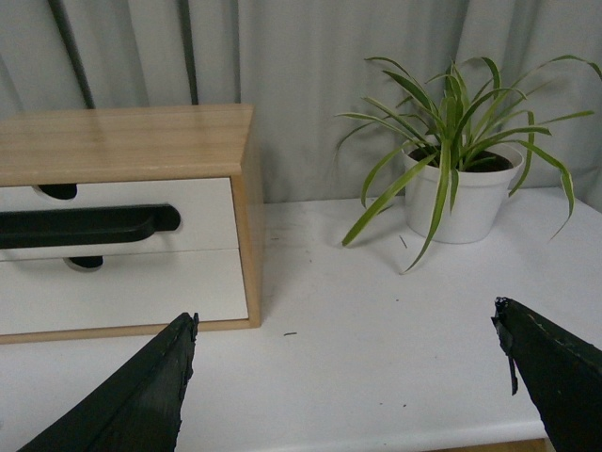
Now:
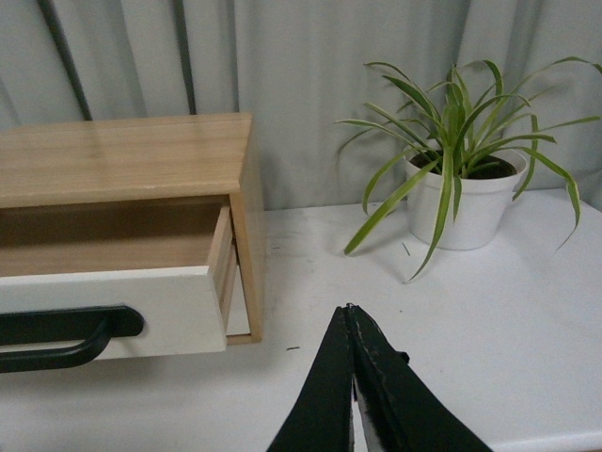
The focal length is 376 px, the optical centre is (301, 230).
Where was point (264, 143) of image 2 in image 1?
[265, 135]
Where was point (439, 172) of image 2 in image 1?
[437, 165]
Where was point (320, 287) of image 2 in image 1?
[317, 277]
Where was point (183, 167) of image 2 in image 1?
[186, 150]
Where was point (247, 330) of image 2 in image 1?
[246, 314]
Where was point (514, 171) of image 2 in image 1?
[511, 166]
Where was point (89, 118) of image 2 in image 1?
[92, 106]
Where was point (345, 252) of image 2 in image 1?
[343, 244]
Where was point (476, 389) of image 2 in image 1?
[470, 374]
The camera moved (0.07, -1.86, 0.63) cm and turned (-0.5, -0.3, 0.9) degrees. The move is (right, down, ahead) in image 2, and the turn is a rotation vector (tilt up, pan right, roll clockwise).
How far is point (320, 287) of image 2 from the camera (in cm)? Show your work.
Same point in image 1: (317, 277)
Lens distortion: small
Without the rotation = (317, 277) rotated by (0.5, 0.3, -0.9) degrees = (320, 273)
Parallax in y = 273 − 287 = -14 px
Pixels from centre = 273 − 230 = 43 px
Depth = (focal length × move down − pixels from centre × move ahead) ÷ parallax = (376 × (-1.86) − 43 × 0.63) ÷ (-14) = (-699.36 − 27.09) ÷ (-14) = -726.45 ÷ (-14) = 51.9 cm
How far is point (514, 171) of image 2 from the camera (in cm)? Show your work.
Same point in image 1: (511, 166)
Lens distortion: small
Without the rotation = (511, 166) rotated by (0.5, 0.3, -0.9) degrees = (513, 159)
Parallax in y = 159 − 171 = -12 px
Pixels from centre = 159 − 230 = -71 px
Depth = (focal length × move down − pixels from centre × move ahead) ÷ parallax = (376 × (-1.86) − (-71) × 0.63) ÷ (-12) = (-699.36 − (-44.73)) ÷ (-12) = -654.63 ÷ (-12) = 54.6 cm
